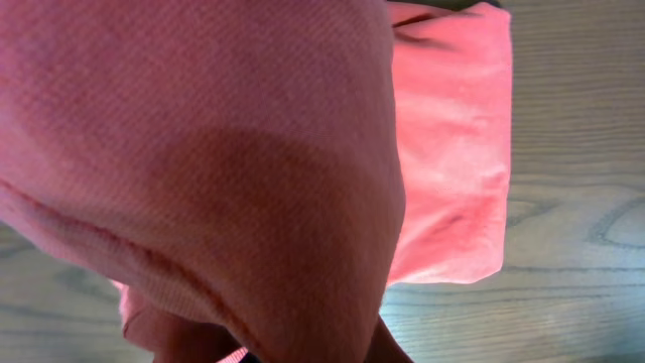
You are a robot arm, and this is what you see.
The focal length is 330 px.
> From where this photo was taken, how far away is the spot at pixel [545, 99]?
0.25 m.
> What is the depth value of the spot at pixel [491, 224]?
0.26 m.
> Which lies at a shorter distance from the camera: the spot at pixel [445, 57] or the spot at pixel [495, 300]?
The spot at pixel [445, 57].
